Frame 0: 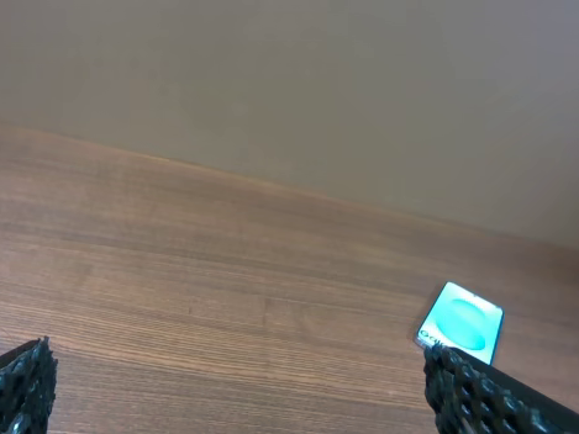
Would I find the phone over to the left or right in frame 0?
Right
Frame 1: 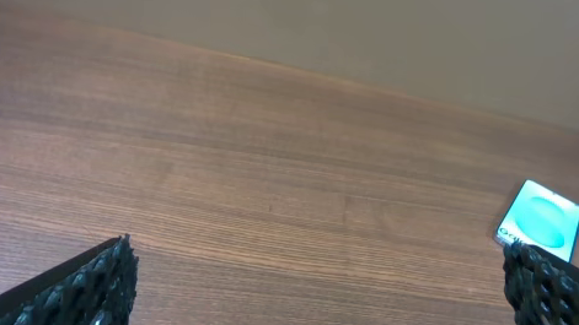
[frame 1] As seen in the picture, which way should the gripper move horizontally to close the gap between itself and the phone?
Right
